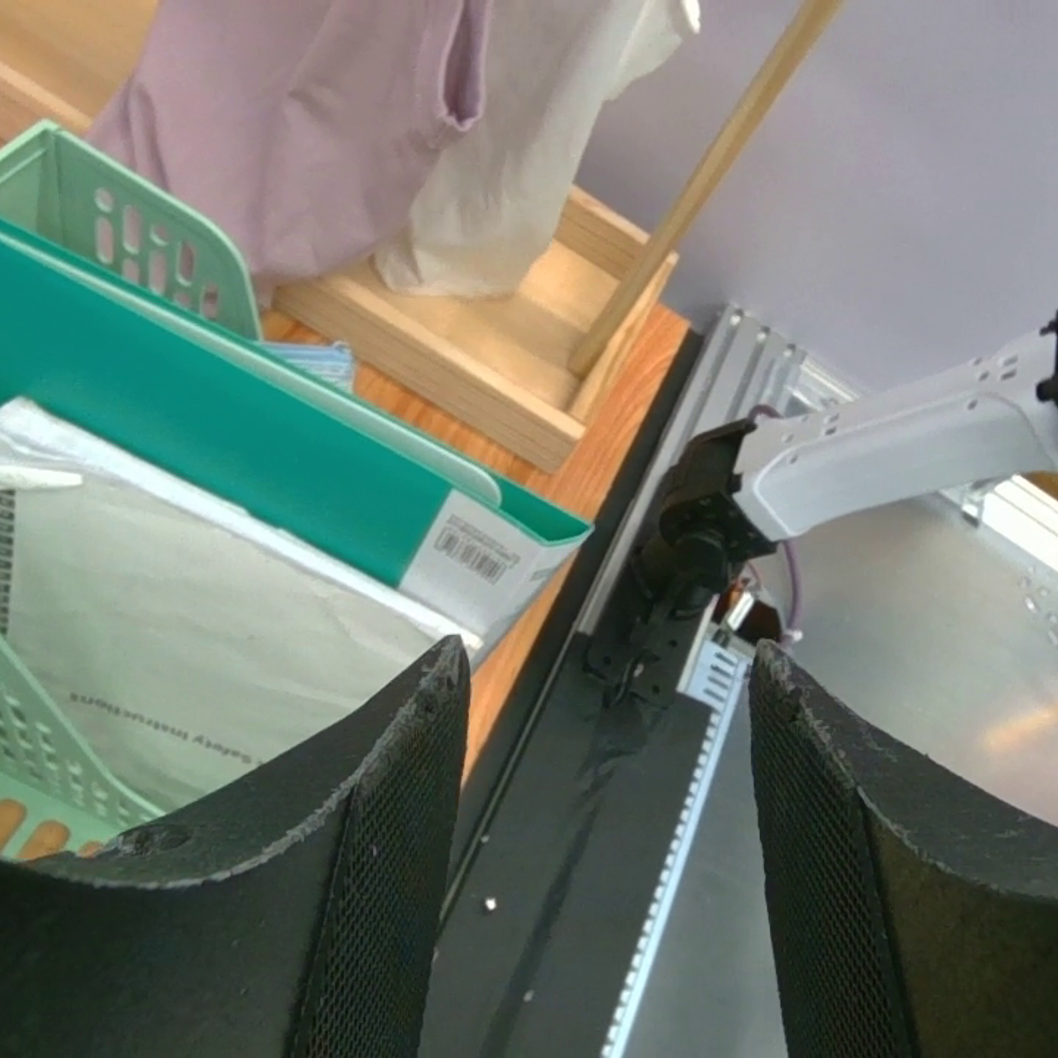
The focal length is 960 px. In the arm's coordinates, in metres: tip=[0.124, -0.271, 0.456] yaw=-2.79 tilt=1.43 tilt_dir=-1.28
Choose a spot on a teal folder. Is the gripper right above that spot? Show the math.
Teal folder: at (146, 420)
Where the gripper would land: (274, 969)
Error right in the picture: about -0.098 m
Error up in the picture: about 0.136 m
Picture right, in the arm's axes = (cos(yaw), sin(yaw)) = (cos(-2.79), sin(-2.79)) = (-0.939, -0.344)
Picture up, in the arm's axes = (-sin(yaw), cos(yaw)) = (0.344, -0.939)
Move = error right * picture right + error up * picture up = -0.098 * (-0.939, -0.344) + 0.136 * (0.344, -0.939) = (0.139, -0.094) m
New position = tip + move = (0.124, -0.271) + (0.139, -0.094) = (0.263, -0.365) m
Distance to move = sqrt(0.139^2 + (-0.094)^2) = 0.168 m
Lined up (within 0.02 m)? 0.168 >= 0.02, so no
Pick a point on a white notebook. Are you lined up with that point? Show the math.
White notebook: at (188, 617)
Where the gripper would land: (274, 969)
Error right in the picture: about -0.074 m
Error up in the picture: about 0.102 m
Picture right, in the arm's axes = (cos(yaw), sin(yaw)) = (cos(-2.79), sin(-2.79)) = (-0.939, -0.344)
Picture up, in the arm's axes = (-sin(yaw), cos(yaw)) = (0.344, -0.939)
Move = error right * picture right + error up * picture up = -0.074 * (-0.939, -0.344) + 0.102 * (0.344, -0.939) = (0.105, -0.070) m
New position = tip + move = (0.124, -0.271) + (0.105, -0.070) = (0.229, -0.341) m
Distance to move = sqrt(0.105^2 + (-0.070)^2) = 0.126 m
Lined up (within 0.02 m)? 0.126 >= 0.02, so no
